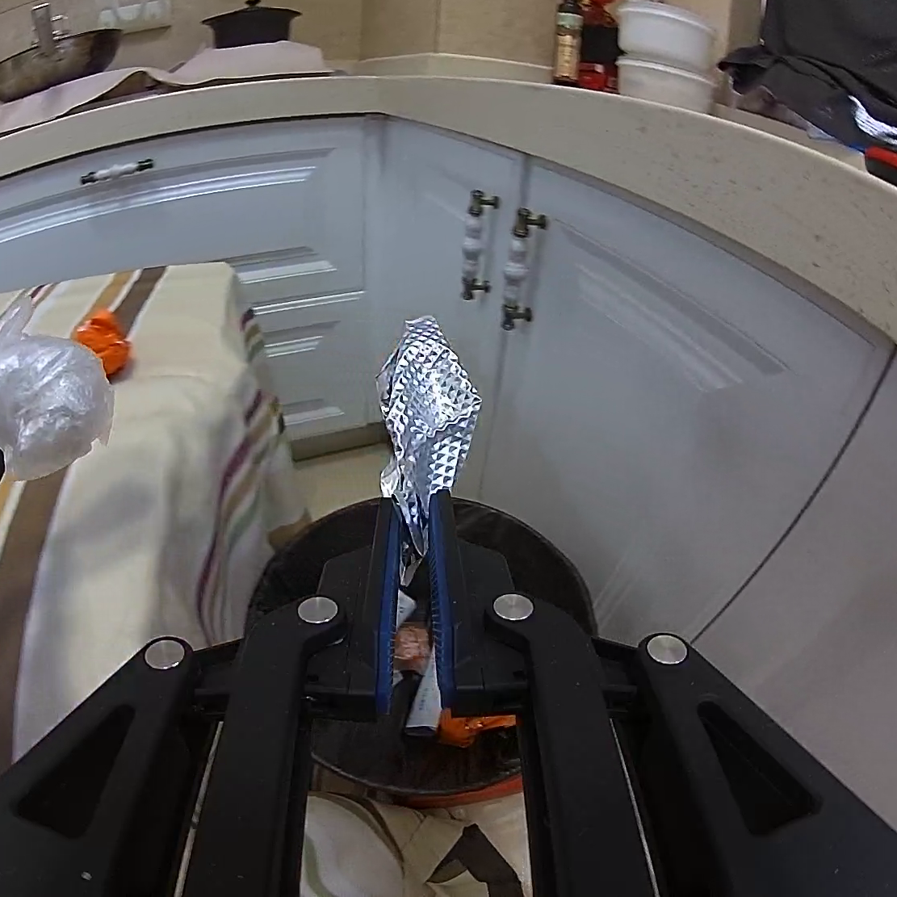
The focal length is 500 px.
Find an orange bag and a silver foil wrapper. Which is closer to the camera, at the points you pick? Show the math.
Orange bag: pixel (98, 333), depth ≈ 27.5 cm
Silver foil wrapper: pixel (430, 403), depth ≈ 14.3 cm
Compare the depths: 14.3 < 27.5
Answer: silver foil wrapper
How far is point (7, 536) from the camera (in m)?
0.181
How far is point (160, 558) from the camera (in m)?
0.192
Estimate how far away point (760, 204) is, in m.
0.184
